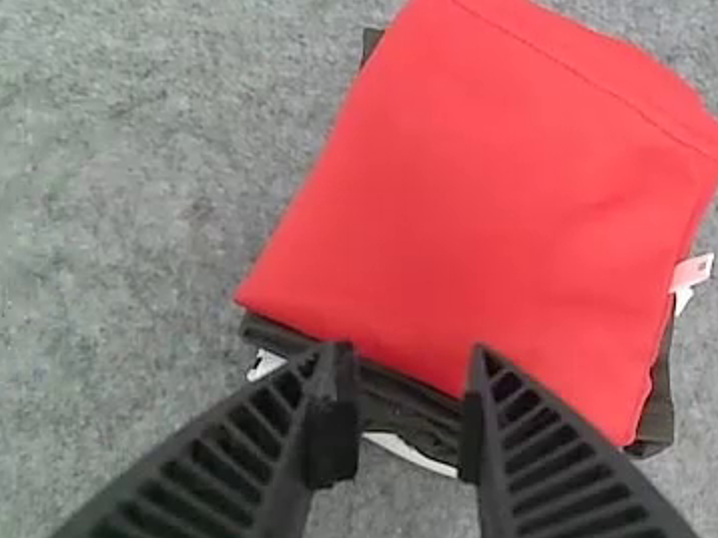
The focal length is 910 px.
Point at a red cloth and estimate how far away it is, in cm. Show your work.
Pixel: (514, 179)
Opposite edges: (336, 128), (673, 270)
Apparent size = √((673 - 336)² + (270 - 128)²) = 366 px
Real size ≈ 13.4 cm
Depth = focal length · real size / apparent size = 910 · 13.4 / 366 = 33.3 cm
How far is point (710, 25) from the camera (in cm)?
47.1
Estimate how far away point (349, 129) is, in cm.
32.8
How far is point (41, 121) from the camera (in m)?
0.347
